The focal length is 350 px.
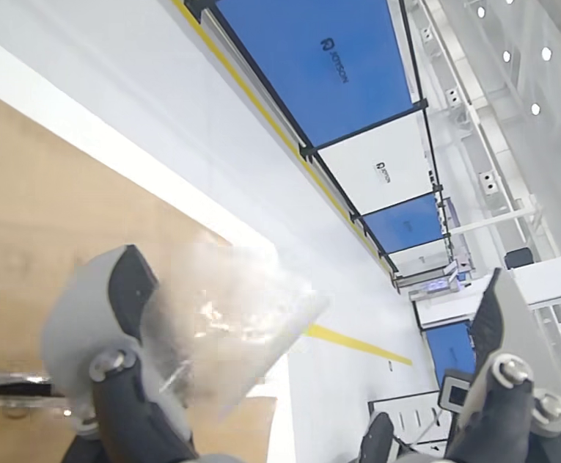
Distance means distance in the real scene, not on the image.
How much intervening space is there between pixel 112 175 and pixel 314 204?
9.380 feet

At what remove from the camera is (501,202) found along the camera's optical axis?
18.304 ft

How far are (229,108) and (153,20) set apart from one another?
57.0 cm

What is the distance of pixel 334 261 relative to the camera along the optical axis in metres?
3.026

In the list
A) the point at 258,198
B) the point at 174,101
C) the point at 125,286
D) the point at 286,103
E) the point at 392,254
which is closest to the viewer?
the point at 125,286

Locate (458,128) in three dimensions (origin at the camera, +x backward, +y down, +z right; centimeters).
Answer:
(-596.0, -181.7, 312.9)

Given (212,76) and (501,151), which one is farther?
(501,151)

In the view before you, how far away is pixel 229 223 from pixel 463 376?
0.426m

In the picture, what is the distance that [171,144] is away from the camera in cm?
154.6

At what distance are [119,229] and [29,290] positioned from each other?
0.059 metres

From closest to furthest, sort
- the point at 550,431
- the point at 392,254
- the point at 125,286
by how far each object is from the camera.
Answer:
the point at 550,431, the point at 125,286, the point at 392,254

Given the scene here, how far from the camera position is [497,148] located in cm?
575.4

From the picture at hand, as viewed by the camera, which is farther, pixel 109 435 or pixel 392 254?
pixel 392 254

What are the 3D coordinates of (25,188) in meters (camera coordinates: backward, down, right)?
(-0.158, -0.018, -0.108)

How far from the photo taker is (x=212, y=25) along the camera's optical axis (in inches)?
88.59

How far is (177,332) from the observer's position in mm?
114

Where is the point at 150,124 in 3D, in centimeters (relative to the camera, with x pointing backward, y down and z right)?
(-147.3, -42.5, -51.3)

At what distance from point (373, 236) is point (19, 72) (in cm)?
418.9

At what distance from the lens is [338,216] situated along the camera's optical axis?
11.879 feet

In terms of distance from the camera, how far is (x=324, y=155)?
124.42 inches

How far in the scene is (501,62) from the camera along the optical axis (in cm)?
583.5

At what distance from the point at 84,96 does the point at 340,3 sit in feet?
5.155
